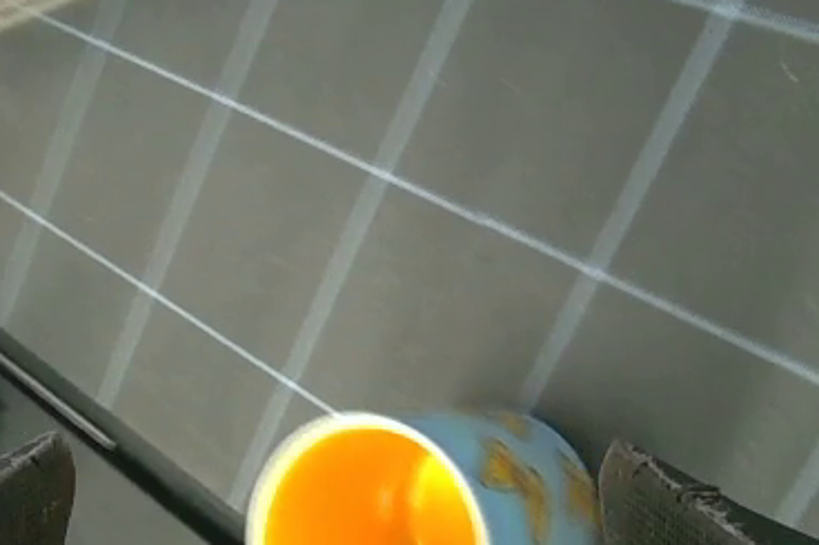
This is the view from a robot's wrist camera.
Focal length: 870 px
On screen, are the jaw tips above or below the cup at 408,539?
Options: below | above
above
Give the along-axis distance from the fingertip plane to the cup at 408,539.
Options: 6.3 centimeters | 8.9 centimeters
8.9 centimeters
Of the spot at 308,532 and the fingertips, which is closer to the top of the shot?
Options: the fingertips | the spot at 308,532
the fingertips
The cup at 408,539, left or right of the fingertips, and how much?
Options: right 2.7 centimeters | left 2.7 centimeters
right 2.7 centimeters
